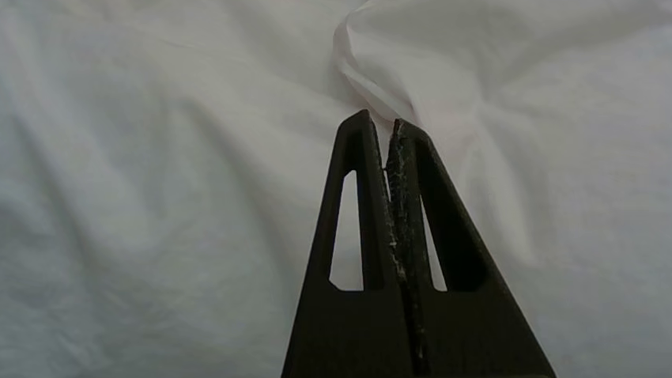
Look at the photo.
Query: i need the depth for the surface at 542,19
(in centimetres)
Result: ~28.7 cm
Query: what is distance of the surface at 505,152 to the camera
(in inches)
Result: ~10.7 in
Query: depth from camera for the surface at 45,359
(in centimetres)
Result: ~29.9 cm
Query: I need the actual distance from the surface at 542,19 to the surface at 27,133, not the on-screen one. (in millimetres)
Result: ~303 mm
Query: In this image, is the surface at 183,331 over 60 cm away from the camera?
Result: no
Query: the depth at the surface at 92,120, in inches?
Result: ~11.6 in
